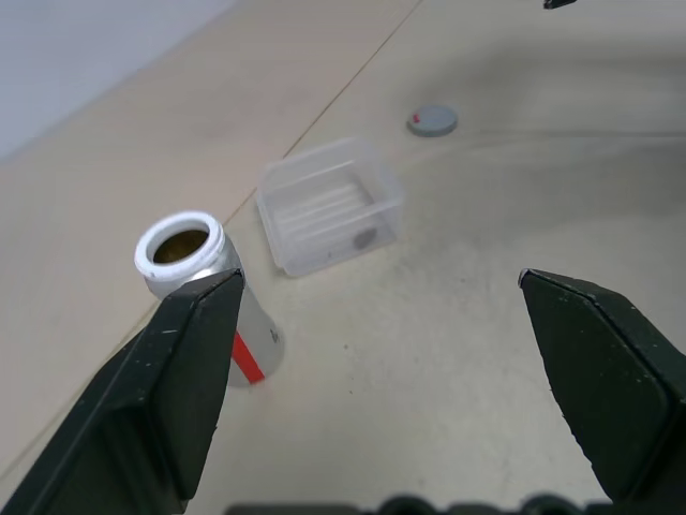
Find the lid and give the pixel. Answer: column 431, row 120
